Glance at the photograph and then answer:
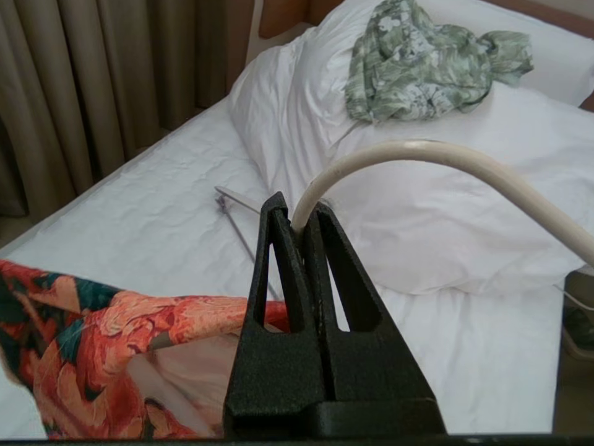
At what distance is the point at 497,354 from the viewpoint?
92.4cm

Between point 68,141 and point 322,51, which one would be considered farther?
point 68,141

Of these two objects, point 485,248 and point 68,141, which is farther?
point 68,141

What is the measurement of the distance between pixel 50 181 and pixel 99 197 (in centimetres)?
63.9

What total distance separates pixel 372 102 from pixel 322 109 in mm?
117

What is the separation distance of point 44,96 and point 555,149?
1573 mm

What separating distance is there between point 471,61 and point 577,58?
489 mm

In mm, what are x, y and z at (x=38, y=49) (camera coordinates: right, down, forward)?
(-865, -581, 1274)

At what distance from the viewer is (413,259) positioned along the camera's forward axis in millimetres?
944

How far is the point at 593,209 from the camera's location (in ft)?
3.232

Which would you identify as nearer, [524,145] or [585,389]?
[524,145]

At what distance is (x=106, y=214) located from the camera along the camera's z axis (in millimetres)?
976

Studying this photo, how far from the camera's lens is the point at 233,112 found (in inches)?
49.81

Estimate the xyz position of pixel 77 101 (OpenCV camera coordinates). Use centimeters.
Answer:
(-82.8, -45.7, 144.6)

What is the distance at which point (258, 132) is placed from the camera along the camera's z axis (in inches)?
45.17

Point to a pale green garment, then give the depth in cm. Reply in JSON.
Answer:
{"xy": [427, 69], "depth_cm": 88.0}

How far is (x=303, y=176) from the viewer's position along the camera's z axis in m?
1.028

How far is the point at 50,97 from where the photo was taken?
1.371 m

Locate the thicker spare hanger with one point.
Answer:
(236, 197)
